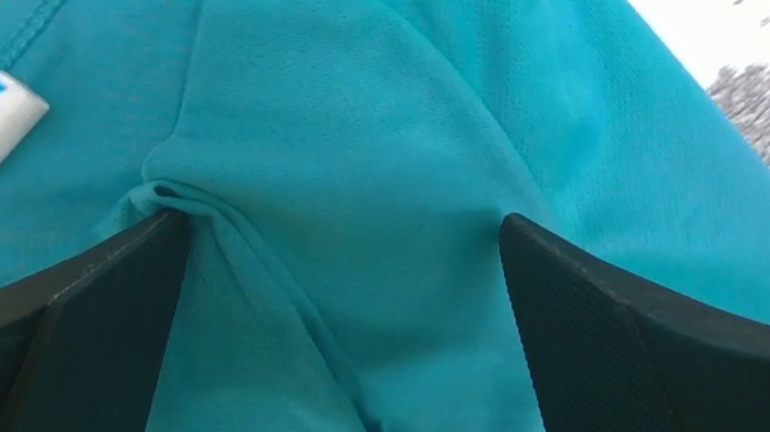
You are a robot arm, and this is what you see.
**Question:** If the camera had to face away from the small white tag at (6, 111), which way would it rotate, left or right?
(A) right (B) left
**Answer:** A

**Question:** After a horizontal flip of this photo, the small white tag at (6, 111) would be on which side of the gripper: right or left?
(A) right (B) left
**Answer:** A

